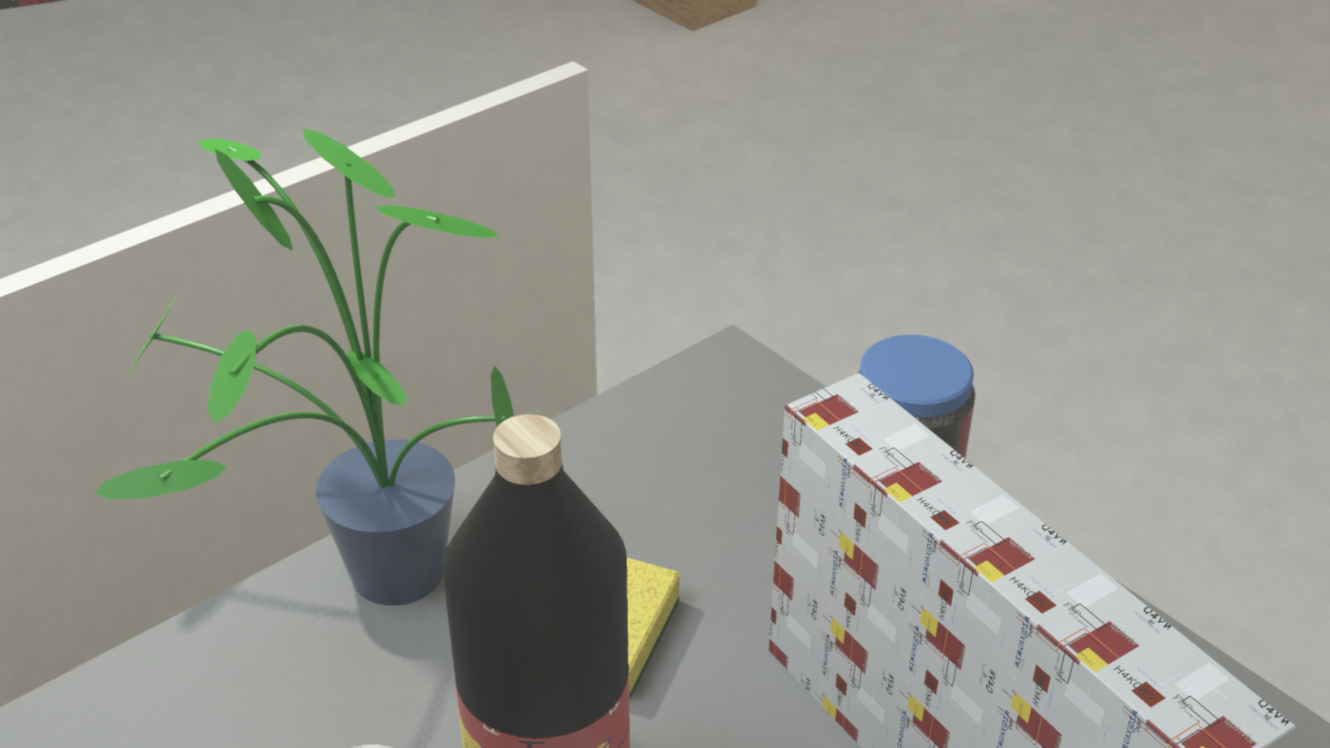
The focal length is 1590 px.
1. What's the z-distance of the spot at pixel (1091, 546) from the camera?
about 2.01m
2. Find the distance between the bottle @ (538, 606) and the camera.
about 0.72m
3. quick check: the spot at pixel (1298, 352) or the spot at pixel (780, 557) closer to cam?
the spot at pixel (780, 557)
